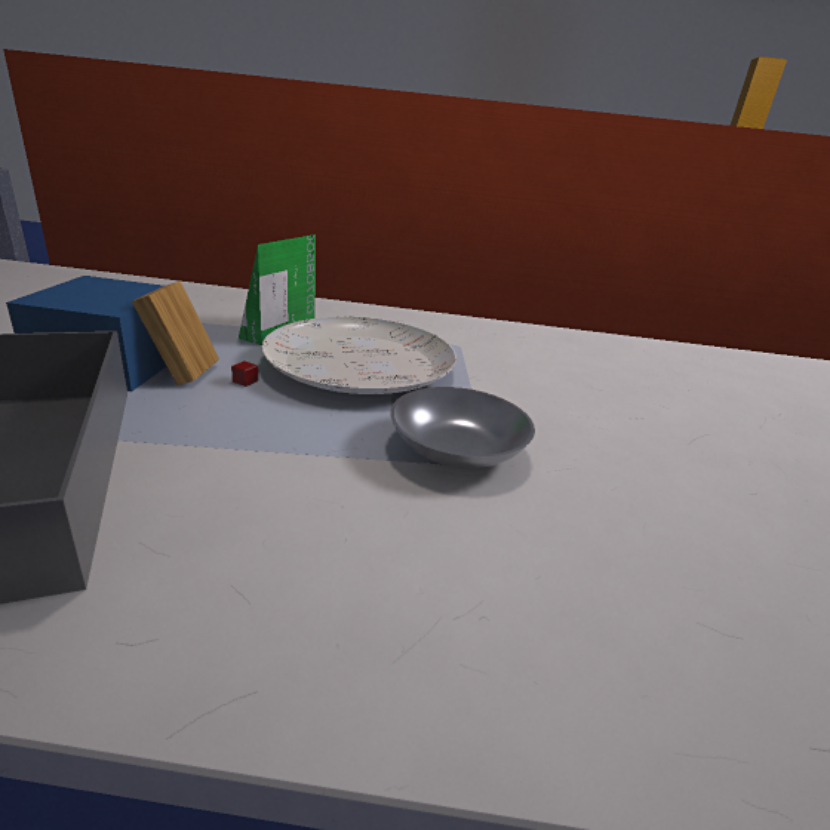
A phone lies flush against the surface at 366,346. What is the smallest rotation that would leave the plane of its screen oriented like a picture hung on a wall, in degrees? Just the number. 90
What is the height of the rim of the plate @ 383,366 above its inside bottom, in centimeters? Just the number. 1.7
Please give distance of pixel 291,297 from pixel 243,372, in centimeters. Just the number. 16.0
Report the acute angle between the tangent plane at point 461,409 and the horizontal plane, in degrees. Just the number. 45
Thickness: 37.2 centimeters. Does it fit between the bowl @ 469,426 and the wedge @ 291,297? nope
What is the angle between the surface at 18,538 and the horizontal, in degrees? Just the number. 90
